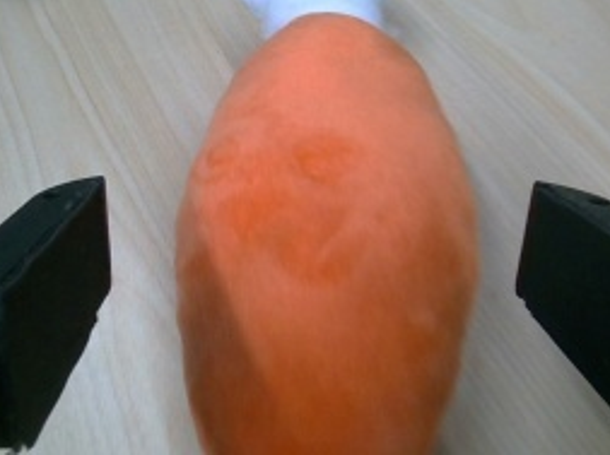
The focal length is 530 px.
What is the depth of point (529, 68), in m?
0.19
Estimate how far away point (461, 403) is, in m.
0.14
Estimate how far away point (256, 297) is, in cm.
10.8
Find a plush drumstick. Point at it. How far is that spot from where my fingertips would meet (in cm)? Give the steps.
Where the fingertips would meet: pixel (303, 206), depth ≈ 11.2 cm
Plush drumstick: pixel (329, 273), depth ≈ 10.7 cm
Forward = object depth − fingertip depth = 10.7 − 11.2 = -0.5 cm
Right of the fingertips ≈ 0.5 cm
Down from the fingertips ≈ 1.3 cm
Straight-line distance = √(forward² + right² + down²) = √((-0.5)² + 0.5² + 1.3²) = 1.5 cm
